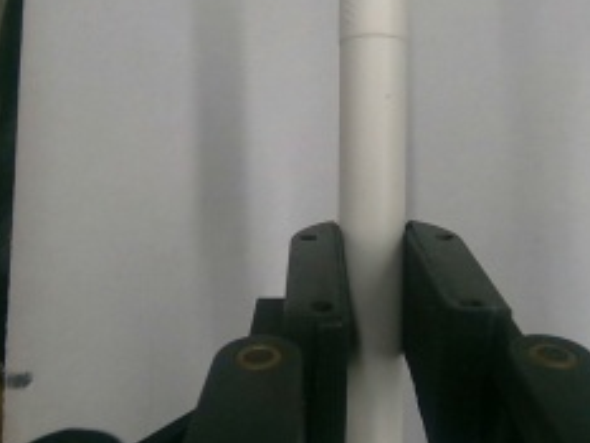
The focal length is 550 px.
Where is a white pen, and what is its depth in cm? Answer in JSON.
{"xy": [376, 120], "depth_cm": 9.2}
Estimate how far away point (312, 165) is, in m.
0.161
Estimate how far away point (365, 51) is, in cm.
9.2
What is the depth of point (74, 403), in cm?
14.7
